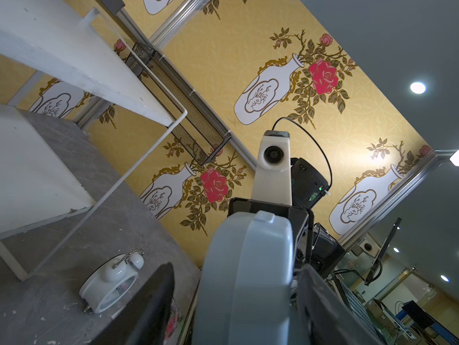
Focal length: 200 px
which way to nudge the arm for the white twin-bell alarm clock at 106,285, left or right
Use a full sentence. Relative to the end effector, the white twin-bell alarm clock at 106,285 falls on the left.
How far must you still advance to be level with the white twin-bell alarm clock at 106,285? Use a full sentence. The approach-axis offset between the TCP and the white twin-bell alarm clock at 106,285 is 0.14 m.
